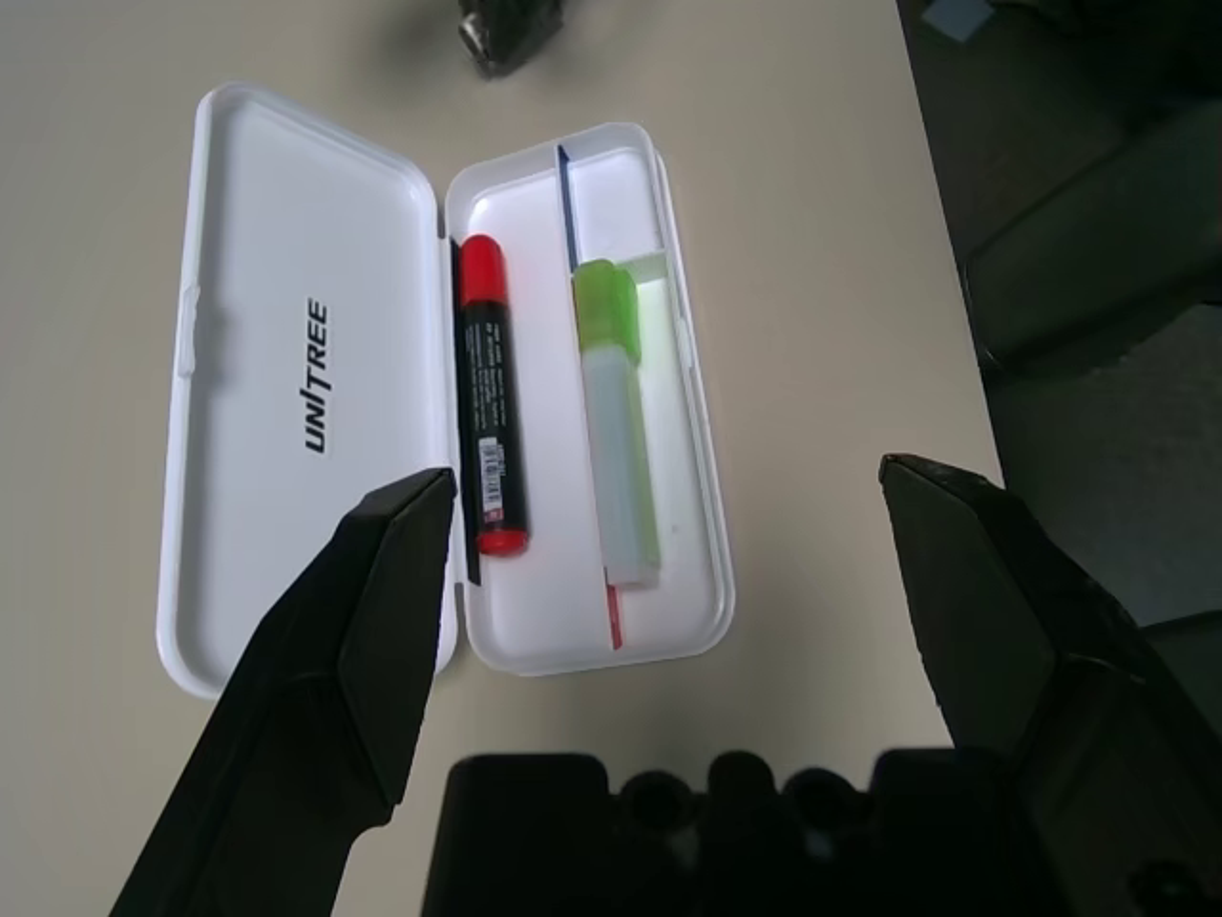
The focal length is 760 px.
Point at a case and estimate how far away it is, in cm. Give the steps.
Position in the image: (316, 247)
Endpoints: (173, 394), (697, 358)
Size in the image = √((697 - 173)² + (394 - 358)²) = 525 px
Actual size ≈ 16.2 cm
Distance = focal length · actual size / size in the image = 760 · 16.2 / 525 = 23.5 cm
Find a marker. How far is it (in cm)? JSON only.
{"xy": [493, 457], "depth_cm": 25.8}
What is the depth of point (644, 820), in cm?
6.3
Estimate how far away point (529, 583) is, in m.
0.26
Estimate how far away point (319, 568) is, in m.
0.09
